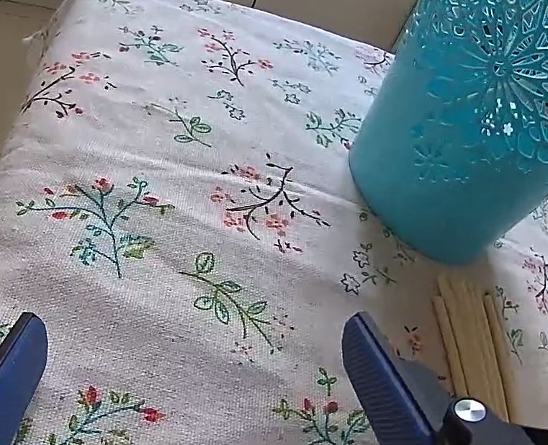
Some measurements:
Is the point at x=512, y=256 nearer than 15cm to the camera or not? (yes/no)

No.

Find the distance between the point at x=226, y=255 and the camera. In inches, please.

I'd say 6.6in.

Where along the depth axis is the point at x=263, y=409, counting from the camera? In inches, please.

Maybe 5.3in.

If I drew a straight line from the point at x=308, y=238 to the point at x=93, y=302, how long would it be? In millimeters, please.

Around 96mm, point to point.

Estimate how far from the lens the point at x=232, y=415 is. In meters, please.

Roughly 0.130m from the viewpoint.

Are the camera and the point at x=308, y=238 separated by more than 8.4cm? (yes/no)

Yes.

